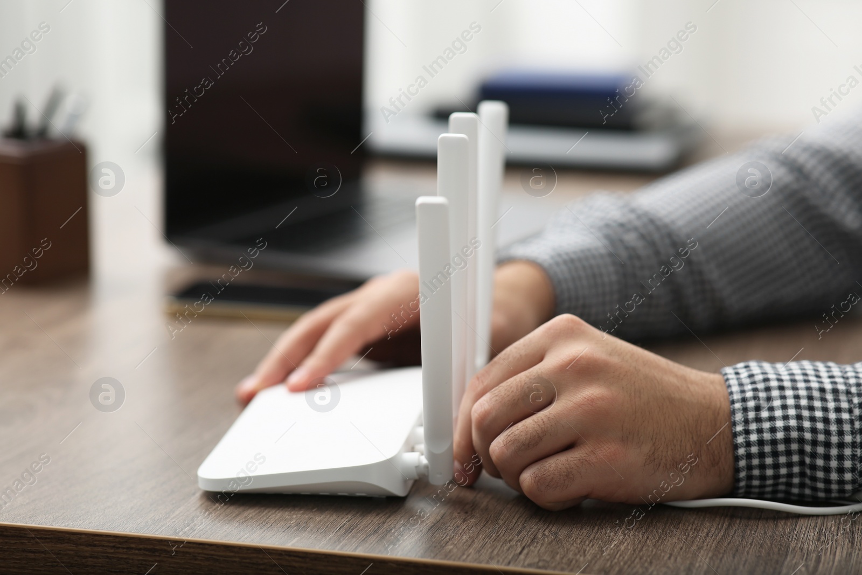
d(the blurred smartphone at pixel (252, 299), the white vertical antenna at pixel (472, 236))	31 centimetres
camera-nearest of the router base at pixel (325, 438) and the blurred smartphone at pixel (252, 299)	the router base
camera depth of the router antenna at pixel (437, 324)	61 centimetres
